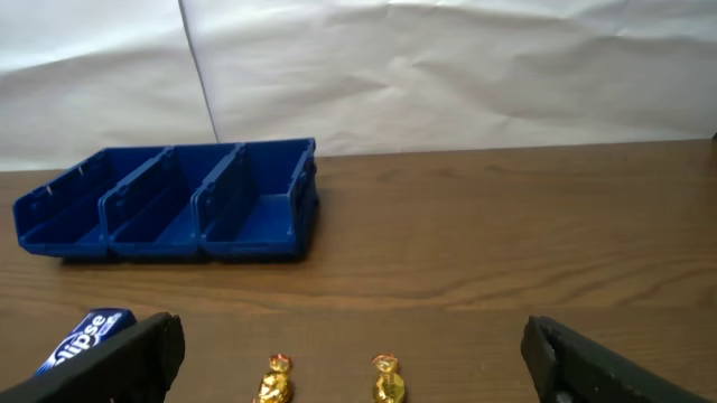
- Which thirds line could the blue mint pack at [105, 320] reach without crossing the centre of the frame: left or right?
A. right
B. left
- B. left
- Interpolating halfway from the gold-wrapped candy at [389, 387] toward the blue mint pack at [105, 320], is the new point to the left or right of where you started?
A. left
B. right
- A. left
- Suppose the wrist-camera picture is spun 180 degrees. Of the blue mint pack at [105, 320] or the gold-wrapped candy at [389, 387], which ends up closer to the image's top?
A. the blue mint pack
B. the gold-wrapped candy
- B. the gold-wrapped candy
